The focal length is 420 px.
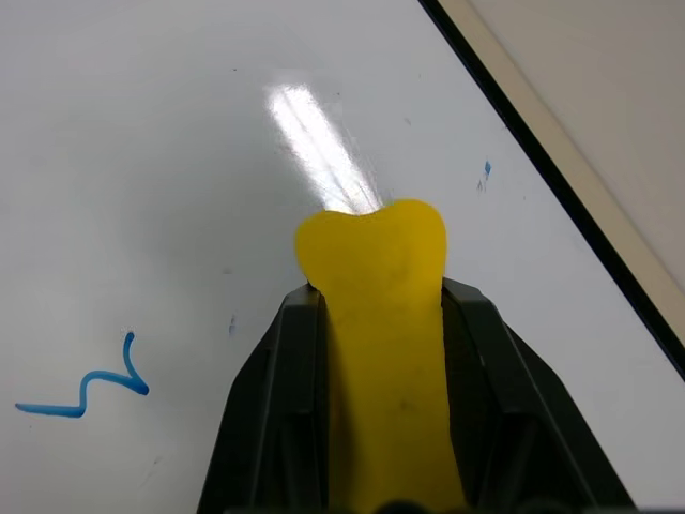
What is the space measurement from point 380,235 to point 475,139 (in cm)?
4.9

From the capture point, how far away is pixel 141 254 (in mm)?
116

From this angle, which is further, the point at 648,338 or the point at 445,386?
the point at 648,338

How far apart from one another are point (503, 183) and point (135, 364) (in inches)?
4.39

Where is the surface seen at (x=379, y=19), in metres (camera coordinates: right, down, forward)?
(0.012, -0.071, 0.125)

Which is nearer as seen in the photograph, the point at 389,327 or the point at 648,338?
the point at 389,327

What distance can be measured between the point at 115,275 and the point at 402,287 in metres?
0.080

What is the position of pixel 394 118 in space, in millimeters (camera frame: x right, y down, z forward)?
(16, -40, 121)

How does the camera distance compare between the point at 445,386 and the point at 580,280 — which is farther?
the point at 580,280

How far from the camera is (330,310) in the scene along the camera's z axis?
0.089 meters

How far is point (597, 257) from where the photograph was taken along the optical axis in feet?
0.375

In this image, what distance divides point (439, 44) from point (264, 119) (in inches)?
2.20

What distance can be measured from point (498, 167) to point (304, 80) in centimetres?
6.1

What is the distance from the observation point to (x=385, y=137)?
0.120 meters

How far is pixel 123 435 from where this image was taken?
0.109 metres

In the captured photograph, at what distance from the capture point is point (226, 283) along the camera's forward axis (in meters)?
0.114

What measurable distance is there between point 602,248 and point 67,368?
149 mm

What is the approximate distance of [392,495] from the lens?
0.268 ft

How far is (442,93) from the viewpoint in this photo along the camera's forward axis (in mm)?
122

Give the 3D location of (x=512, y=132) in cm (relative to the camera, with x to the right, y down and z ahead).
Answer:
(5.0, -3.6, 12.1)

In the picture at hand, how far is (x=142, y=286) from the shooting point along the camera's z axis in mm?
115
